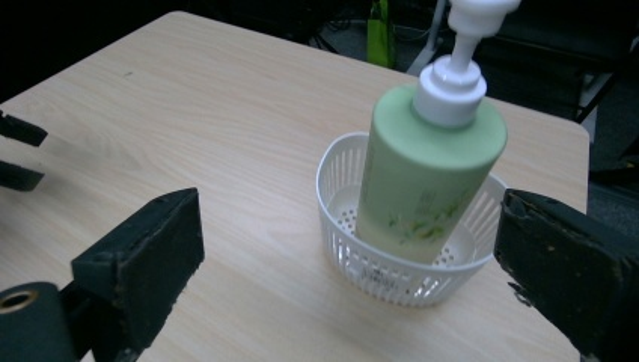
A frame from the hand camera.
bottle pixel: x=421, y=174
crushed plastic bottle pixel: Crushed plastic bottle not found
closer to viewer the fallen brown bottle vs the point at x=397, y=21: No fallen brown bottle visible
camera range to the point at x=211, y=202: 38.3 cm
